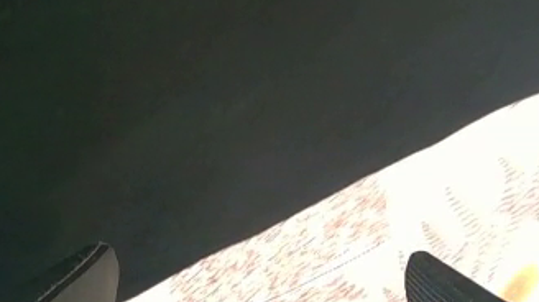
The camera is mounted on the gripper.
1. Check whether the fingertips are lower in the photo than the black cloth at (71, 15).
yes
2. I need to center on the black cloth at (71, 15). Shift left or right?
left
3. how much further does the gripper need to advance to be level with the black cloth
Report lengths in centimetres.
5.1
